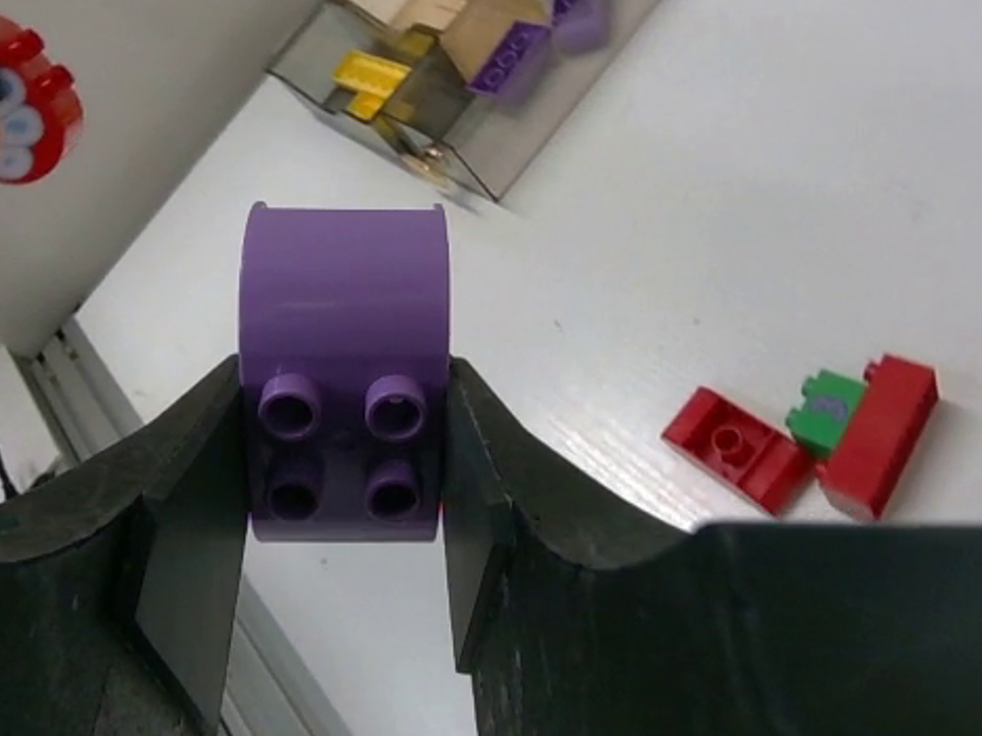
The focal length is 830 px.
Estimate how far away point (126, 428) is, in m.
0.654
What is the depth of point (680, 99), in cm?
50.3
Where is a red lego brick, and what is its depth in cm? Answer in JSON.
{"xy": [712, 433], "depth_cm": 38.1}
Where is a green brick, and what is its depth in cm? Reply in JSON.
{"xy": [815, 424], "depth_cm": 34.2}
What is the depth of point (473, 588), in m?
0.091
